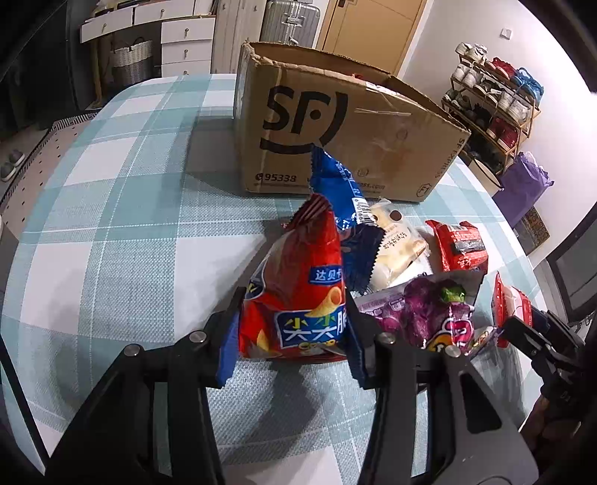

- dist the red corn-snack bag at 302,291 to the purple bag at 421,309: 8.2 centimeters.
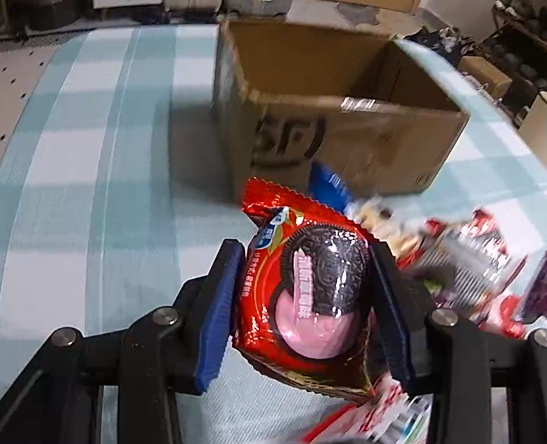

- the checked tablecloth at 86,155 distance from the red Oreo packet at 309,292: 28.9 centimeters.
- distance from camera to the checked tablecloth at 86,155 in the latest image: 30.3 centimeters.
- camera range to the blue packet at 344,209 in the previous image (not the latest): 10.8 centimeters.
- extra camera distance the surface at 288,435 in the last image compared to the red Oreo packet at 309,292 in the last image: 9.0 centimeters.
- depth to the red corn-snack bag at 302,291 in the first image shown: 8.4 centimeters.
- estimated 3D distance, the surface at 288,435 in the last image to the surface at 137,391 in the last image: 16.9 centimeters.
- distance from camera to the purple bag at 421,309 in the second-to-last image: 11.5 centimeters.
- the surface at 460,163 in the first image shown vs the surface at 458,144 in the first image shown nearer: The surface at 458,144 in the first image shown.
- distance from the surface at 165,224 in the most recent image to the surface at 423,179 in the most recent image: 24.0 centimeters.
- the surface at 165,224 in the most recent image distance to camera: 27.5 centimeters.
